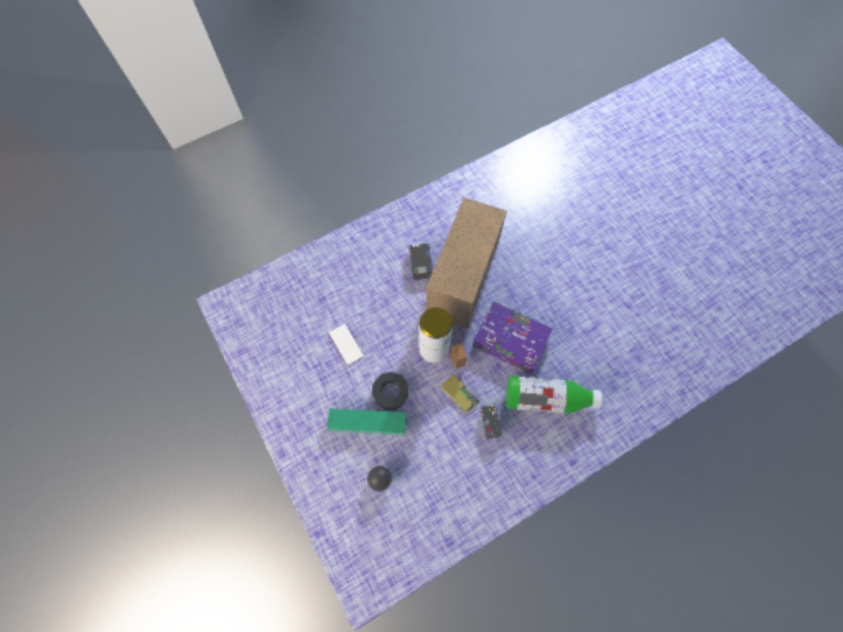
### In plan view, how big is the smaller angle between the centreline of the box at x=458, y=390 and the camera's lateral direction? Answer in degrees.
47°

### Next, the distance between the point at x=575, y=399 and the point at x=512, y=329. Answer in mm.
158 mm

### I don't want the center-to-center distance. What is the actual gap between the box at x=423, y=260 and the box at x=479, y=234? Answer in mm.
14 mm

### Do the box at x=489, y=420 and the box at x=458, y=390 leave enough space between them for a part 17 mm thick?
no

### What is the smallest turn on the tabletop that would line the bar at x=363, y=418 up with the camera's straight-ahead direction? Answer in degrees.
86°

